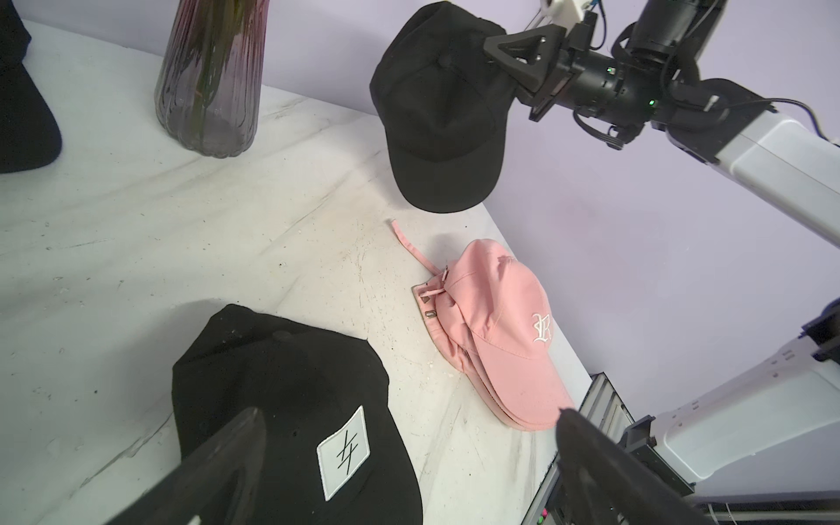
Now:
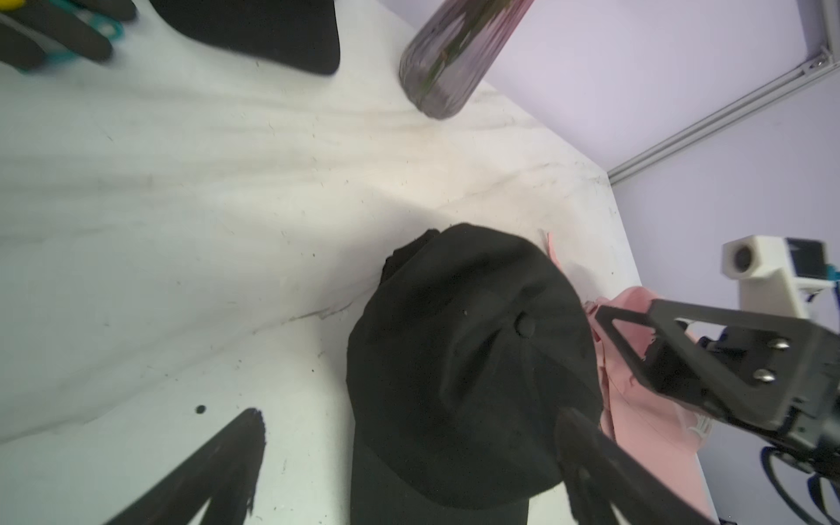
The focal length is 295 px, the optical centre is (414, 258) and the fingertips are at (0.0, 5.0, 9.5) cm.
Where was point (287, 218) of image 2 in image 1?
[36, 370]
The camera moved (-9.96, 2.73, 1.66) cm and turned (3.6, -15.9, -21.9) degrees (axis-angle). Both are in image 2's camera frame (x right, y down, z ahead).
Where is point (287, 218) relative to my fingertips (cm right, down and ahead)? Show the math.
Same point in image 1: (36, 370)
Lens distortion: small
Corrected for the turn = (36, 370) rotated by (-3.6, 15.9, 21.9) degrees = (183, 259)
Disparity in x = 183 − 287 = -104 px
Pixels from centre = 183 − 414 = -231 px
Depth = (focal length × move right − pixels from centre × move ahead) / disparity = (295 × (-9.96) − (-231) × 1.66) / (-104) = (-2938.2 − (-383.46)) / (-104) = -2554.74 / (-104) = 24.6 cm
Right of the camera ≈ -10.6 cm
Down from the camera ≈ -3.1 cm
Offset = (right, down, depth) − fingertips = (-10.6, -3.1, 24.6) − (0.0, 5.0, 9.5) = (-10.6, -8.1, 15.1) cm
Would the fingertips close on that exact spot? no
